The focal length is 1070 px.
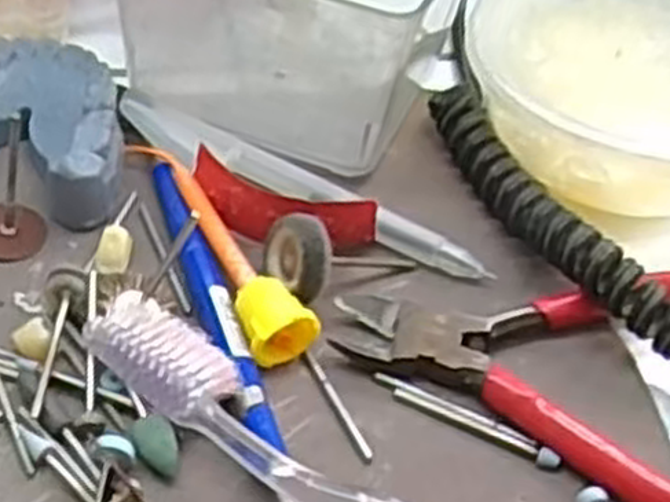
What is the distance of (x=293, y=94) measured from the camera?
359mm

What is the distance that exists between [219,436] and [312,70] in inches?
6.35

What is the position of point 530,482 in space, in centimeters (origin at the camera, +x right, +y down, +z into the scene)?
(4.6, 5.5, 25.9)

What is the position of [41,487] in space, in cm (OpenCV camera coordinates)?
(-6.7, 5.5, 24.1)

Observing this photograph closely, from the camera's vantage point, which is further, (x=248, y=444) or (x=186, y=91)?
(x=186, y=91)

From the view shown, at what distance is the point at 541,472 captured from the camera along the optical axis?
0.856ft

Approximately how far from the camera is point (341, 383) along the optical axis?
0.897ft

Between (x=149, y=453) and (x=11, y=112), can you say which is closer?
(x=149, y=453)

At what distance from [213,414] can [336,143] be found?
0.403 ft

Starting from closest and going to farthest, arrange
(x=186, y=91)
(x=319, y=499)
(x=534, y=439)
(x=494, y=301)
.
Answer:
1. (x=319, y=499)
2. (x=534, y=439)
3. (x=494, y=301)
4. (x=186, y=91)

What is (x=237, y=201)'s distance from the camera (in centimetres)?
29.9

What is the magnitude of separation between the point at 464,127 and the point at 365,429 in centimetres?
11.3

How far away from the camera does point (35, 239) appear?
0.298m

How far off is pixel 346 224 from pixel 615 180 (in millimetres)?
79

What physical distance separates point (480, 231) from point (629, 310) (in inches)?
2.21

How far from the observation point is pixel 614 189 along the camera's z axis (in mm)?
319

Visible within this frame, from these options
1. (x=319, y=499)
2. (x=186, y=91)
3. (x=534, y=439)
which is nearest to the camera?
(x=319, y=499)

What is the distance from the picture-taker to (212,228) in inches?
11.51

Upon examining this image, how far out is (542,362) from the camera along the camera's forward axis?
0.942ft

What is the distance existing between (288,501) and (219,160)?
0.356ft

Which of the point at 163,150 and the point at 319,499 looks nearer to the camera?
the point at 319,499

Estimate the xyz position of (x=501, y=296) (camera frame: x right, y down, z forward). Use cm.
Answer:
(4.6, 1.3, 30.2)

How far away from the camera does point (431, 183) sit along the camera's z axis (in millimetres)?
335
